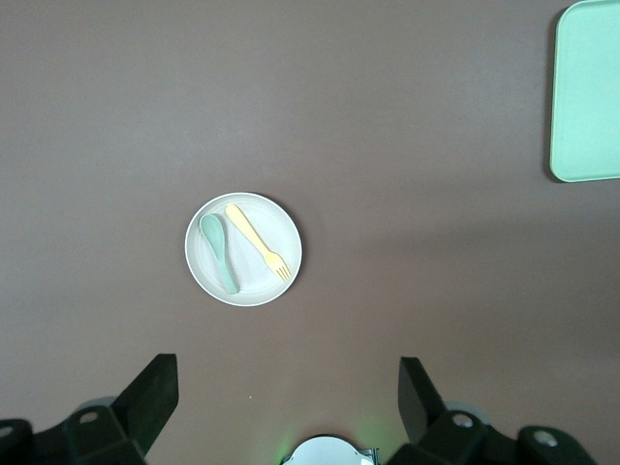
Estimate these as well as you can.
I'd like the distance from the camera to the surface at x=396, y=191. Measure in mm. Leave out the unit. 622
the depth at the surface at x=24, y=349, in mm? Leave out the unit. 697
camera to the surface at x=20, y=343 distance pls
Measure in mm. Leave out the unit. 695
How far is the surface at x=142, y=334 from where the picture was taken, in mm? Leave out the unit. 686
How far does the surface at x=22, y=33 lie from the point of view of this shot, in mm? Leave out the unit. 588
